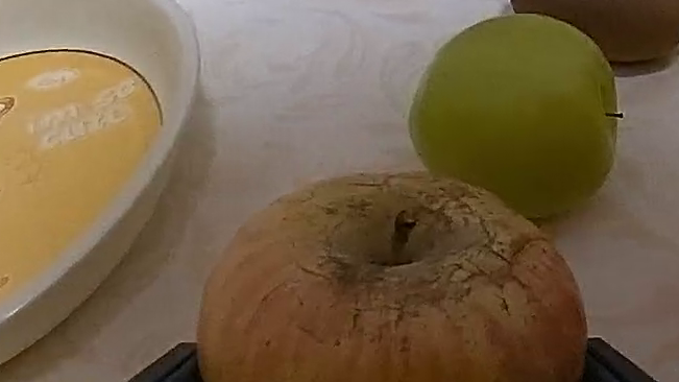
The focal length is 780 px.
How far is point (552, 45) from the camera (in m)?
0.19
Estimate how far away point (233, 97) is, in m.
0.27
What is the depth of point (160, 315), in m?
0.20
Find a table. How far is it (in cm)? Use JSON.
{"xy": [298, 43], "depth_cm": 28.7}
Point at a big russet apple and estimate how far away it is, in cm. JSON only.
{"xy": [392, 345], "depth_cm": 11.4}
